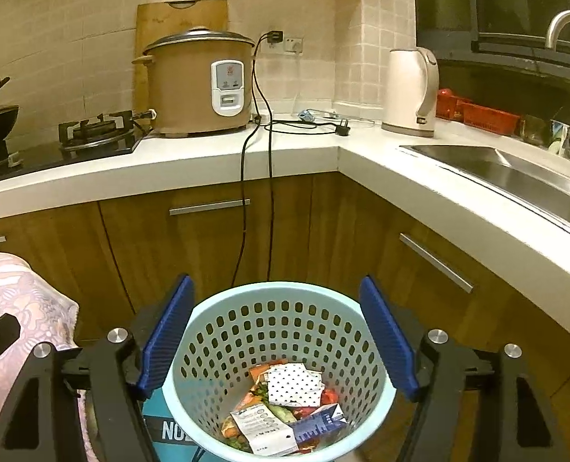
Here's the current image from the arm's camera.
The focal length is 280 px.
- Can you tell how much farther the camera is from the spot at (x=384, y=23) than from the spot at (x=297, y=250), in millimetres?
- about 174 millimetres
- The spot at (x=393, y=73) and the pale blue perforated plastic basket @ (x=206, y=375): which is further from the camera?
- the spot at (x=393, y=73)
- Range to the spot at (x=455, y=68), in millimetres?
- about 773 millimetres
- Estimate the camera's range to the spot at (x=289, y=381). Use millimetres.
- about 416 millimetres
- I'd like the distance from the camera to the spot at (x=498, y=99). Use millimetres.
- about 650 millimetres
- quick q: the spot at (x=458, y=293) under 700 millimetres from the cam? Write 1 for yes and 0 for no.
- 1
